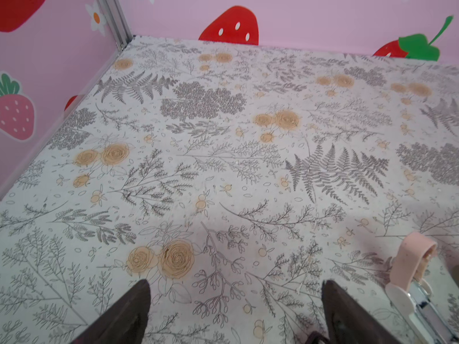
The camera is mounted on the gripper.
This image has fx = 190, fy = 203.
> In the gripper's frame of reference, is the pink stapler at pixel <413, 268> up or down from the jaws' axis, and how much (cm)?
Down by 4.9 cm.
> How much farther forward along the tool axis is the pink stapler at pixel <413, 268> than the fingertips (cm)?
5.2 cm.
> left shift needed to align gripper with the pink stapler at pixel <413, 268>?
no
